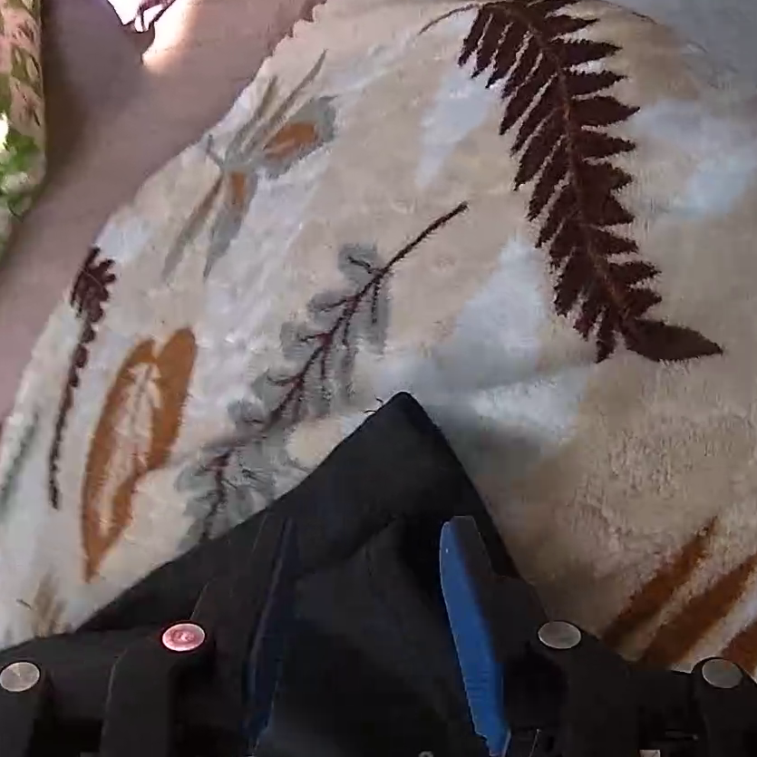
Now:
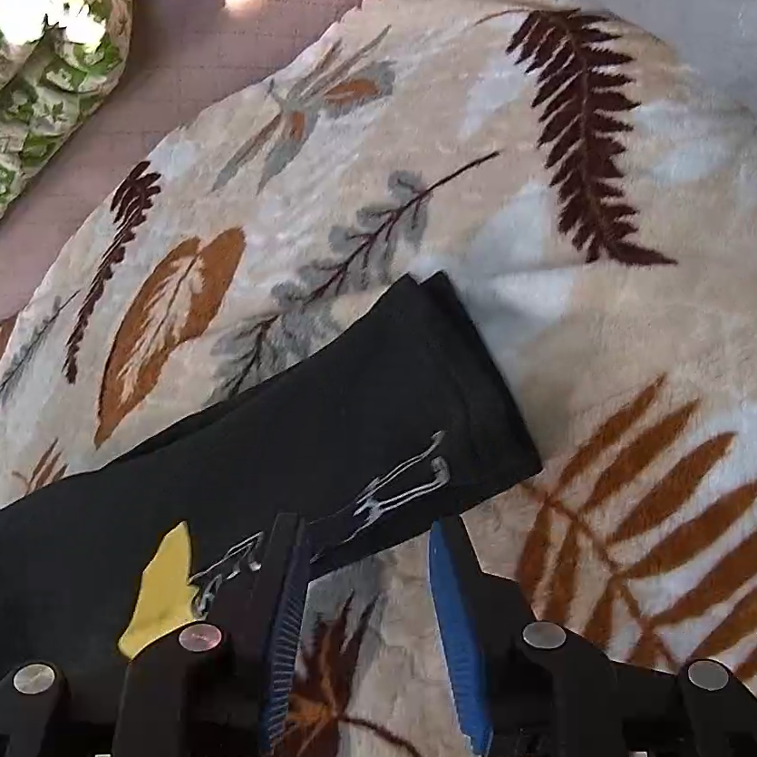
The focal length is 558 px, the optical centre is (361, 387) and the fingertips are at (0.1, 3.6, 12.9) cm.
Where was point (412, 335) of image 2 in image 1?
[388, 478]
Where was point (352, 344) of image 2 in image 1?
[322, 488]
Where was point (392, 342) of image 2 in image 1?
[366, 488]
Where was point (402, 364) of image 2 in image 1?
[383, 517]
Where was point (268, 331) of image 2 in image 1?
[226, 469]
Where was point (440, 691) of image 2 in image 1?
out of view
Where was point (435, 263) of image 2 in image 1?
[405, 371]
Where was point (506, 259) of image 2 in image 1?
[493, 359]
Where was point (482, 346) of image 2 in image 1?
[473, 492]
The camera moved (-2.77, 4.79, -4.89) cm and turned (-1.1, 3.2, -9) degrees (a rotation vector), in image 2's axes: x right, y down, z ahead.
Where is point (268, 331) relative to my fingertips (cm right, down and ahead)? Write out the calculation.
Same point in image 1: (226, 469)
Lens distortion: small
Corrected for the turn = (226, 469) rotated by (1.1, -3.2, 9) degrees = (182, 434)
Shift in y = 434 − 331 = 103 px
Pixels from centre = 434 − 387 = 47 px
Depth = (focal length × move down − pixels from centre × move ahead) ÷ shift = (558 × 4.79 − 47 × (-4.89)) ÷ 103 = (2672.82 − (-229.83)) ÷ 103 = 2902.65 ÷ 103 = 28.2 cm
Right of the camera = (x − centre x) × depth ÷ focal length = (268 − 361) × 28.2 ÷ 558 = -4.7 cm
Down from the camera = (y − centre y) × depth ÷ focal length = (331 − 387) × 28.2 ÷ 558 = -2.8 cm
Offset = (right, down, depth) − fingertips = (-4.7, -2.8, 28.2) − (0.1, 3.6, 12.9) = (-4.8, -6.4, 15.3) cm
Between the fingers? no
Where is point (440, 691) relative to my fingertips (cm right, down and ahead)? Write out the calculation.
Same point in image 1: out of view, so can't triangulate
Depth by eye ≈ 16.8 cm
Right of the camera ≈ 2.7 cm
Down from the camera ≈ 10.3 cm
Offset = (right, down, depth) − fingertips = (2.7, 10.3, 16.8) − (0.1, 3.6, 12.9) = (2.6, 6.7, 3.9) cm
Between the fingers? no
